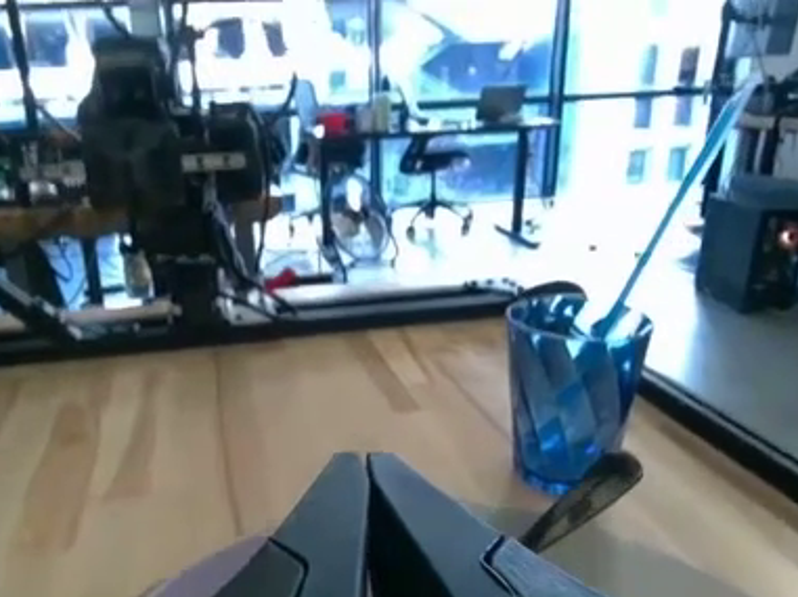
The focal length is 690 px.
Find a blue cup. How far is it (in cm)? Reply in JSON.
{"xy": [574, 369], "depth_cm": 40.9}
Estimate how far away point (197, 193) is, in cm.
55.5
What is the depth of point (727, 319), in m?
3.12
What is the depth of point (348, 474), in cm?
9.8
